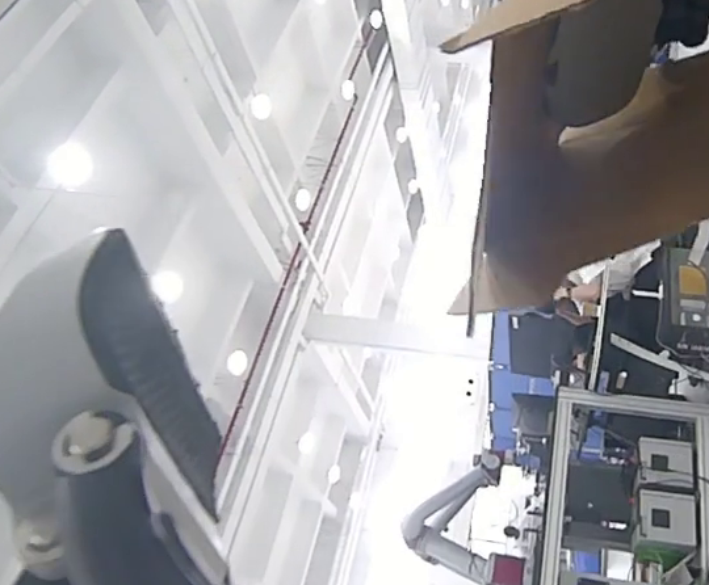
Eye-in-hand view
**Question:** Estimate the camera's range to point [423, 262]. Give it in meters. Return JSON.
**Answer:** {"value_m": 7.425}

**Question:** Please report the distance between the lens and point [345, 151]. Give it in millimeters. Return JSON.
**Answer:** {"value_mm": 7390}

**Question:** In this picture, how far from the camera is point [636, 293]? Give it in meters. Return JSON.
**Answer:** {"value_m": 3.161}

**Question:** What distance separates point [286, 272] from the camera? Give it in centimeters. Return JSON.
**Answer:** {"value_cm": 698.5}

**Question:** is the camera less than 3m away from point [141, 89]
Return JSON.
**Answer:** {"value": false}

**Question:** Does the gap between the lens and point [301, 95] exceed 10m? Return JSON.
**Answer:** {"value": false}

